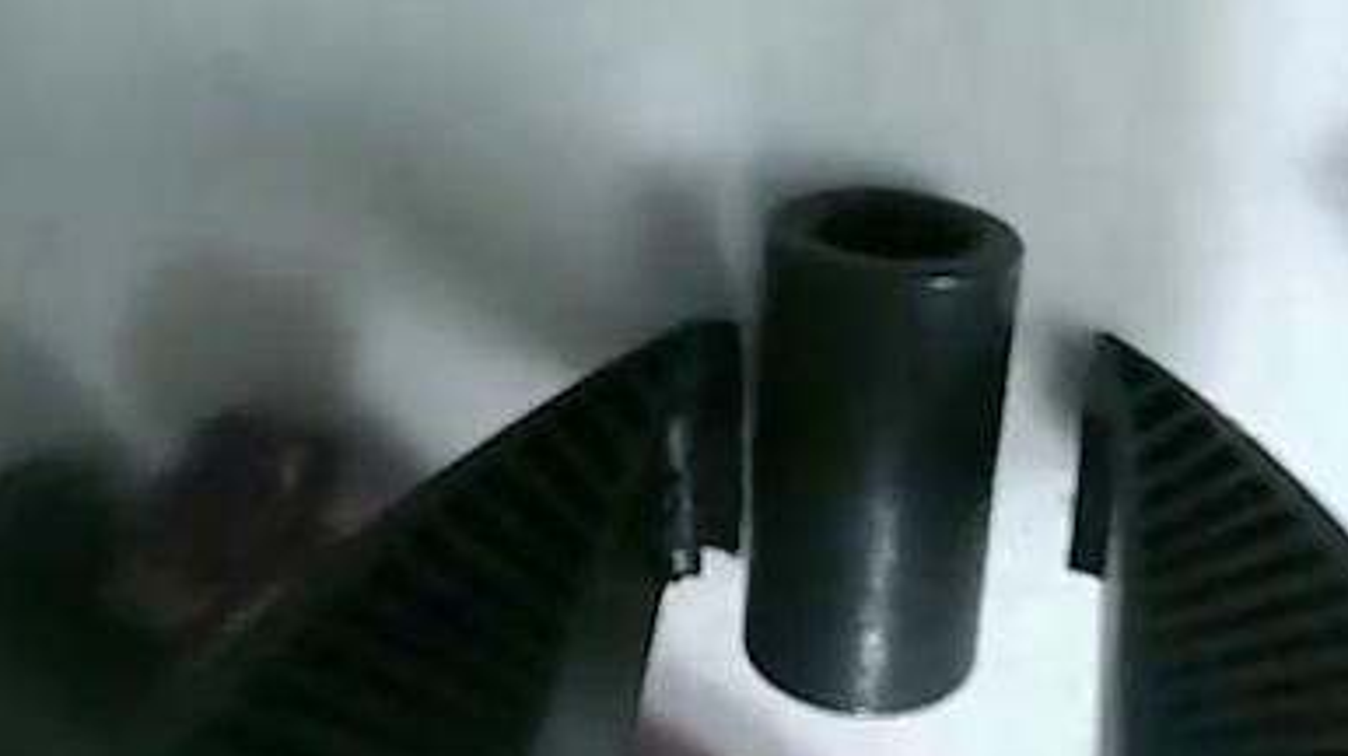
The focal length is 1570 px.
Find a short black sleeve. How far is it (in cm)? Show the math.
Location: (880, 334)
Opposite edges: (844, 711), (900, 189)
Apparent size = sqrt((900 - 844)^2 + (711 - 189)^2) = 525 px
True size: about 3.6 cm
Distance = focal length * true size / apparent size = 1570 * 3.6 / 525 = 10.8 cm
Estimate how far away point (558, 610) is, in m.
0.093
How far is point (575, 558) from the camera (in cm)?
9.6
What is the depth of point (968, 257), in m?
0.100
